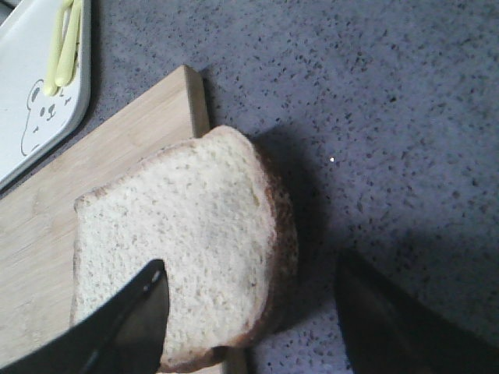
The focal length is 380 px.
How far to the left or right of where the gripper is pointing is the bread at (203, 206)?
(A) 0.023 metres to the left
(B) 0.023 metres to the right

A

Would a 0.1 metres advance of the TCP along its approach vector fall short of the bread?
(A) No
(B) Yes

A

